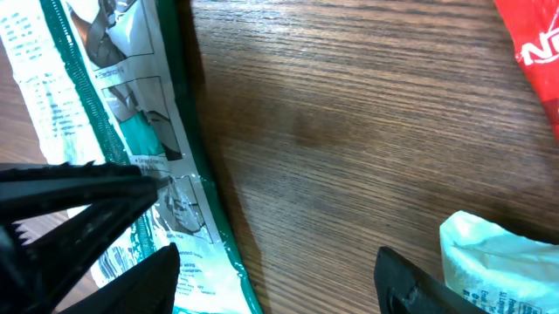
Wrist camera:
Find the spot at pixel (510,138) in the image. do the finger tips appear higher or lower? Lower.
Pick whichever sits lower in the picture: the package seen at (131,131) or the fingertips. The fingertips.
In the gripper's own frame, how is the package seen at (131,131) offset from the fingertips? Left by 7.6 centimetres; up by 2.2 centimetres; forward by 6.6 centimetres.
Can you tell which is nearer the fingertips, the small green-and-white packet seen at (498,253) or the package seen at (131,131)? The small green-and-white packet.
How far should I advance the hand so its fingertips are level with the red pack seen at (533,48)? 0.9 centimetres.
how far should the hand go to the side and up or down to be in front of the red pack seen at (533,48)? Right by 6.9 centimetres; up by 6.6 centimetres.
